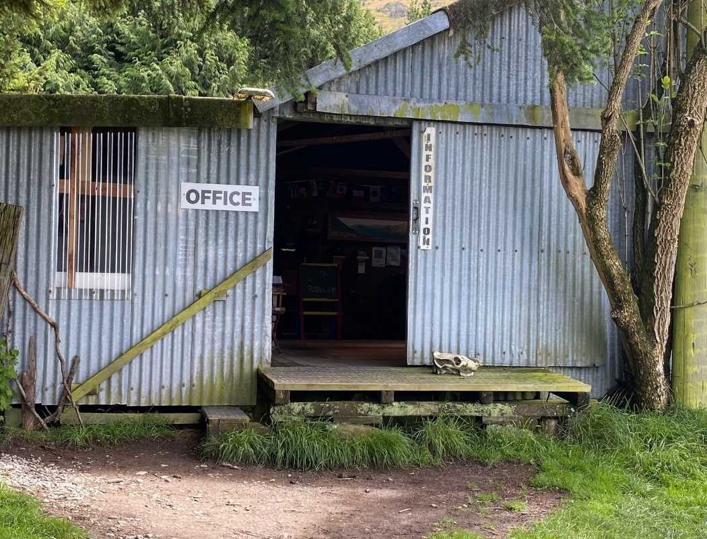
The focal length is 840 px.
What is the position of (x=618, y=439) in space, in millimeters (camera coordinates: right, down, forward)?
(2375, 1524, 7516)

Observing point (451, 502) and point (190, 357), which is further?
point (190, 357)

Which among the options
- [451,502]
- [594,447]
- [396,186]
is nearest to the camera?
[451,502]

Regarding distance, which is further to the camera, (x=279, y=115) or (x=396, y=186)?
(x=396, y=186)

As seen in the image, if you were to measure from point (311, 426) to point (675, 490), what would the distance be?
307cm

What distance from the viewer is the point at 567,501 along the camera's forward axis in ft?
20.5

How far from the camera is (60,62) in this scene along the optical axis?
17328 millimetres

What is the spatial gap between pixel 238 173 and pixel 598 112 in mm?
3912

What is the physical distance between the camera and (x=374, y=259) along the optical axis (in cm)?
1375

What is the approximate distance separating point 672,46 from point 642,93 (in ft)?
2.00

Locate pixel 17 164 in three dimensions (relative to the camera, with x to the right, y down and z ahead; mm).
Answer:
(-3126, -973, 7793)

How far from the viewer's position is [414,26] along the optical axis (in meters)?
8.40

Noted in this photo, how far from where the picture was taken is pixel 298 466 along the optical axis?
711cm

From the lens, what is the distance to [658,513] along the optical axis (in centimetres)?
616

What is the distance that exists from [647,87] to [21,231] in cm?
662

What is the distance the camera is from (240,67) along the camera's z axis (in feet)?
49.1

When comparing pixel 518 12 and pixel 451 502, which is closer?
pixel 451 502

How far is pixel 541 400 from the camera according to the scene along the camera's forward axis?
8.06m

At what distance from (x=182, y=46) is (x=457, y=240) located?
36.9 feet

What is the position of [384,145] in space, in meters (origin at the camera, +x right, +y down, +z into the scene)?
(0.50, -2.00, 13.50)

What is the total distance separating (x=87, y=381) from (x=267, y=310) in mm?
1820

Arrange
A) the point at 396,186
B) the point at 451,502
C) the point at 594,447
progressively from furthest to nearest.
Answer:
the point at 396,186
the point at 594,447
the point at 451,502

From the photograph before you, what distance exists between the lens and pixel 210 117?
26.0 feet
